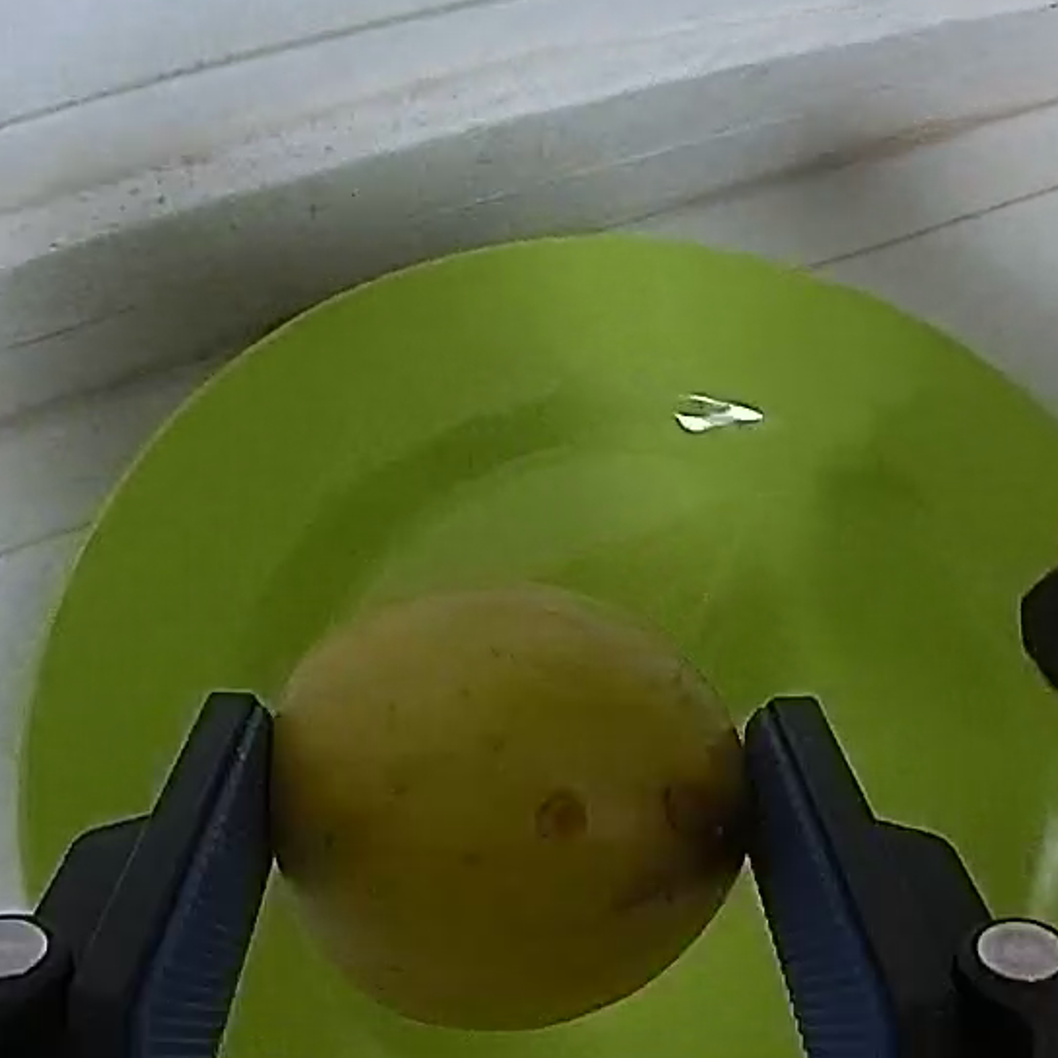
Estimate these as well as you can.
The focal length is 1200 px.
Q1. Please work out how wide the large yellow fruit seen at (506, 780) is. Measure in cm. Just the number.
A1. 4.5

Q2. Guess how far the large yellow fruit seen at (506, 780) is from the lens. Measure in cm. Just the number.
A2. 10.2

